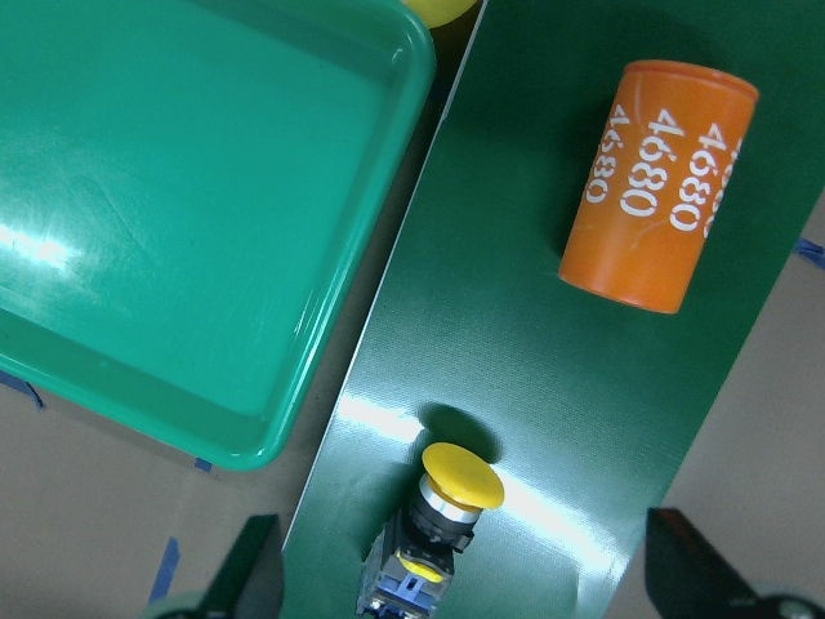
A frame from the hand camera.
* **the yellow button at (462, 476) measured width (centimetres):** 2.3
